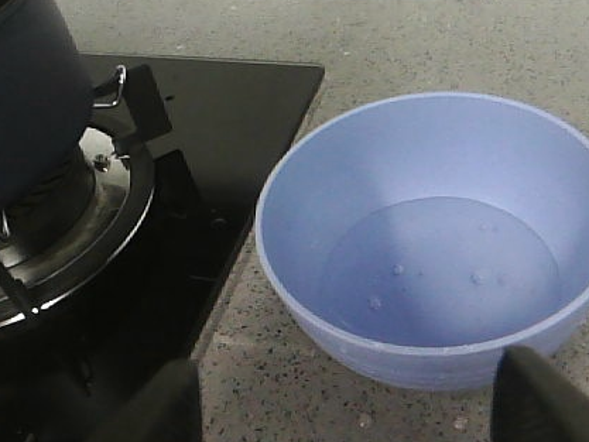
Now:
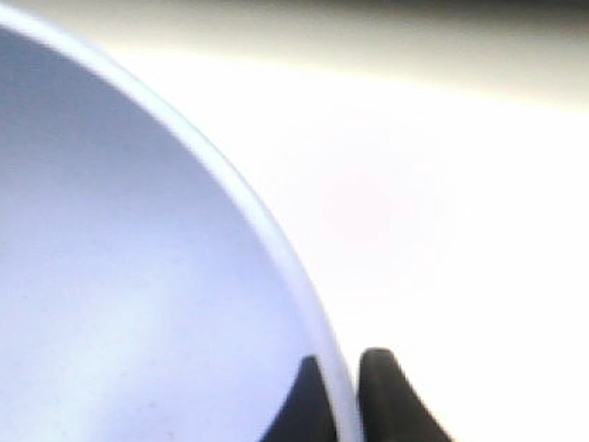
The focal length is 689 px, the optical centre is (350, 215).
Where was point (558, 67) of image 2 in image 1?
out of view
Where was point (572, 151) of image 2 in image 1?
out of view
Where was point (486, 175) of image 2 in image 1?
out of view
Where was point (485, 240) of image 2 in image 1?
out of view
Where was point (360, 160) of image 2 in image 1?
out of view
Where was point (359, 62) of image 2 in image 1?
out of view
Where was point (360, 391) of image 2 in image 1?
on the gripper
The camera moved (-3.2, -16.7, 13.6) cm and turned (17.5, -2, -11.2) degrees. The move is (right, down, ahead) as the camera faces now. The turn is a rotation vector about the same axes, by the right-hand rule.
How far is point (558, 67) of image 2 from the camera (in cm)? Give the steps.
In image 1: out of view, so can't triangulate
Depth by eye: about 32.0 cm
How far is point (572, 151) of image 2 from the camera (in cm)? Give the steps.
In image 1: out of view, so can't triangulate
Depth by eye: about 33.4 cm
